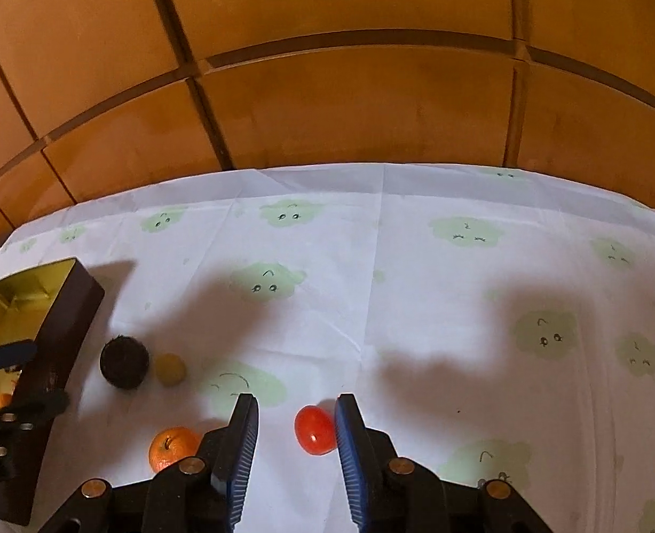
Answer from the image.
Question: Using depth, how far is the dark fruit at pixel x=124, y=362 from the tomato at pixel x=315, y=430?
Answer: ~16.1 cm

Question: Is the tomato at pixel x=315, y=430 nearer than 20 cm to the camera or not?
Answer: Yes

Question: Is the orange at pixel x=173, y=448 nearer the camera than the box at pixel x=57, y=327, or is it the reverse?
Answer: The orange

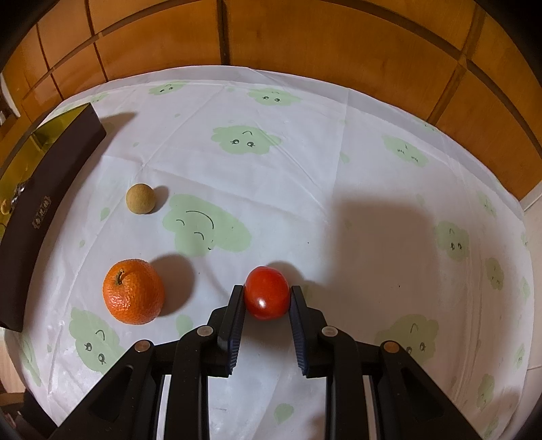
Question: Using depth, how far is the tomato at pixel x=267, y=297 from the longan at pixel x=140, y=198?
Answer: ~11.4 cm

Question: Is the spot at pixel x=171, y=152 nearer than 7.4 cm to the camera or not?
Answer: No

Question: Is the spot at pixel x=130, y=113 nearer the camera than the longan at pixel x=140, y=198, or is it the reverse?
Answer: The longan at pixel x=140, y=198

